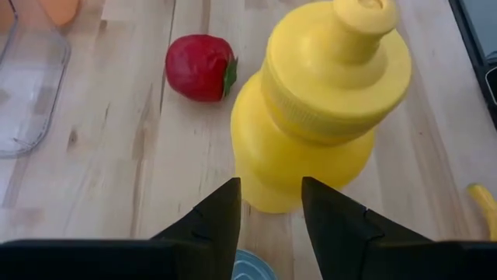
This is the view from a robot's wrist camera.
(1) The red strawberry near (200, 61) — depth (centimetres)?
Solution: 22.1cm.
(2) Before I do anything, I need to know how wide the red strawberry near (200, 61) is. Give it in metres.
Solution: 0.064m.
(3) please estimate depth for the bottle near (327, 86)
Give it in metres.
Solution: 0.073m.
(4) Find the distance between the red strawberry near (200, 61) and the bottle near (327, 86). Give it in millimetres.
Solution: 172mm.
